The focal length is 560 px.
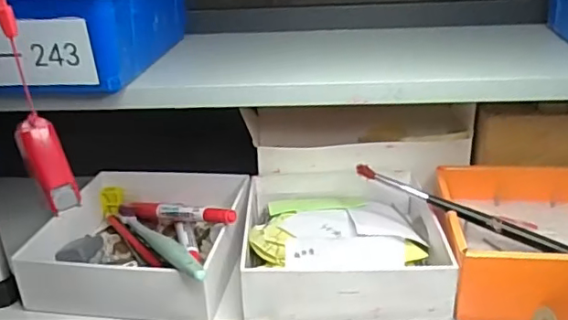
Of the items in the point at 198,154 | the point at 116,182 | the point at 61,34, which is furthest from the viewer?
the point at 198,154

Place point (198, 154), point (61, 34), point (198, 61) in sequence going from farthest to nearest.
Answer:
1. point (198, 154)
2. point (198, 61)
3. point (61, 34)

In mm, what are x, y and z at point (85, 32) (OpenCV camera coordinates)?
(-115, -74, 321)

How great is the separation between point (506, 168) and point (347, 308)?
0.182 metres

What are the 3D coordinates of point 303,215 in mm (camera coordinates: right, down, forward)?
(15, 42, 425)

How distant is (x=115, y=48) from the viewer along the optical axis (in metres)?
0.331

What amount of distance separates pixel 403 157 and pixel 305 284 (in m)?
0.159

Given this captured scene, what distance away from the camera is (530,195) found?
1.403 feet

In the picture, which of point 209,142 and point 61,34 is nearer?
point 61,34

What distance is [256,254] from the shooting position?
0.376 m

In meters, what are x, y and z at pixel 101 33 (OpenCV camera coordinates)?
(-0.106, -0.074, 0.323)

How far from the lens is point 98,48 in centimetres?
32.6

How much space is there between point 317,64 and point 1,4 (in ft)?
0.856

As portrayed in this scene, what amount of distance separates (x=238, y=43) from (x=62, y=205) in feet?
0.731

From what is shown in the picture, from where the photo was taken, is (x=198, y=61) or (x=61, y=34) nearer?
(x=61, y=34)

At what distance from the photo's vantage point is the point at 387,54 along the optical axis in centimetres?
45.3

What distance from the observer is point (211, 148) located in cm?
82.7

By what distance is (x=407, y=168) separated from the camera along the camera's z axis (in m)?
0.450

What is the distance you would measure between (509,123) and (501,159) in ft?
0.096

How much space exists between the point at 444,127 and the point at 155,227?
0.271m

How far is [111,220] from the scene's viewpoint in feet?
1.493

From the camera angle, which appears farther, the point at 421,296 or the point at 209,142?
the point at 209,142

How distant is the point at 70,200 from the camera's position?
266mm
